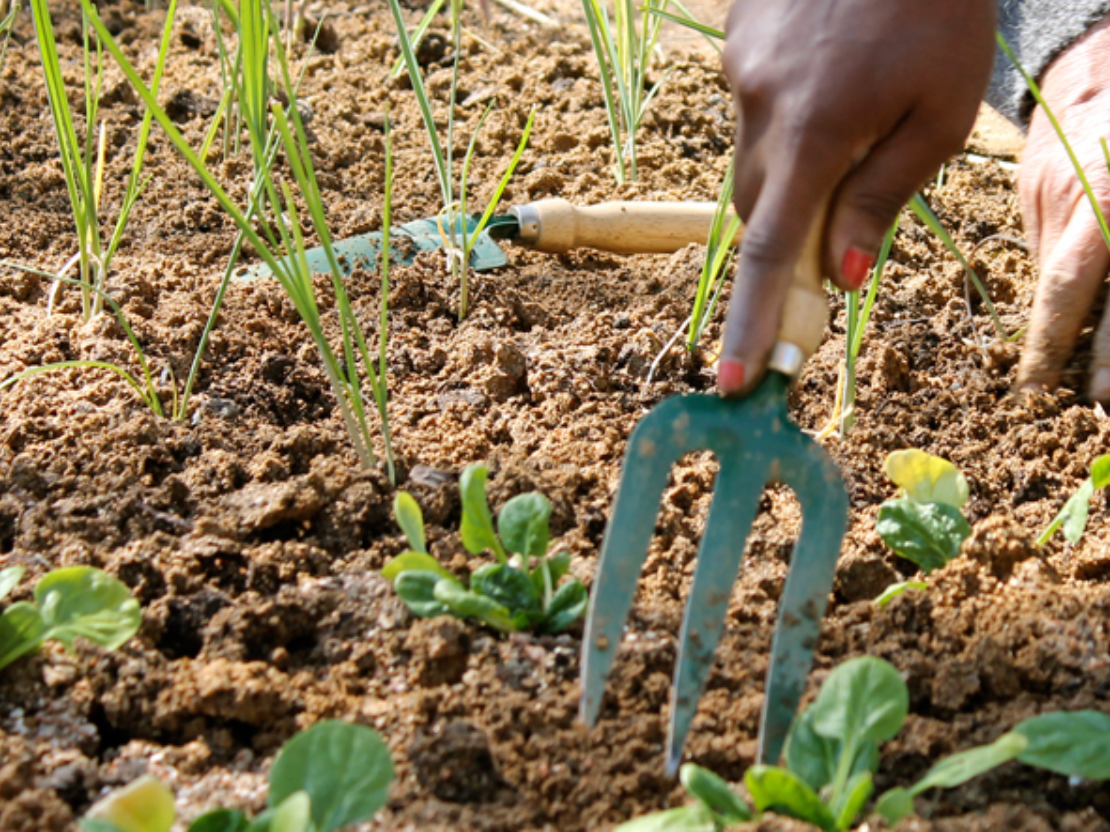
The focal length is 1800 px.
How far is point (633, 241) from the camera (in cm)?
98.3
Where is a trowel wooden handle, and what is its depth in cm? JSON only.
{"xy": [615, 224], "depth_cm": 97.4}
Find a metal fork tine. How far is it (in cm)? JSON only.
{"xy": [801, 586], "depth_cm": 55.2}
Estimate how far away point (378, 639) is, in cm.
62.9
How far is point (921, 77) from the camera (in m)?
0.574
